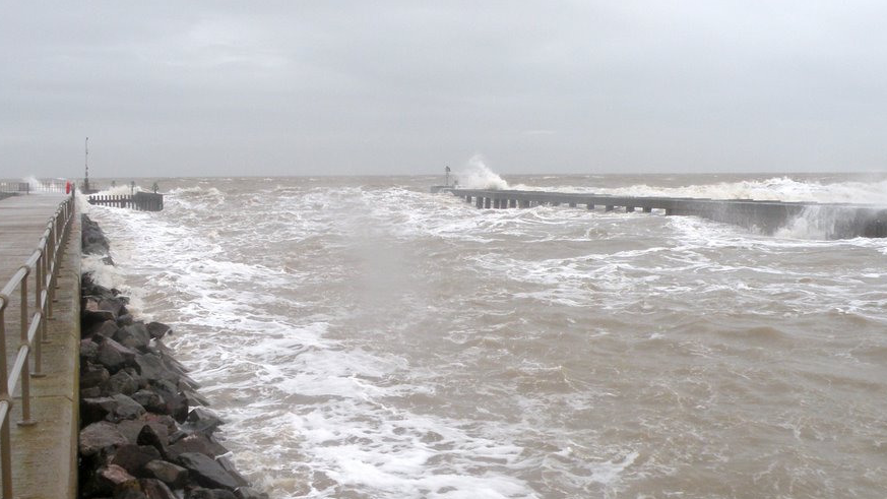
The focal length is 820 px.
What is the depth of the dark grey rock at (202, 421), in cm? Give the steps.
Opposite edges: (186, 416), (222, 424)
Actual span ≈ 29.5 cm
Span in pixels = √((222 − 186)² + (424 − 416)²) = 37 px
Depth = focal length × actual span / span in pixels = 820 × 29.5 / 37 = 653.8 cm
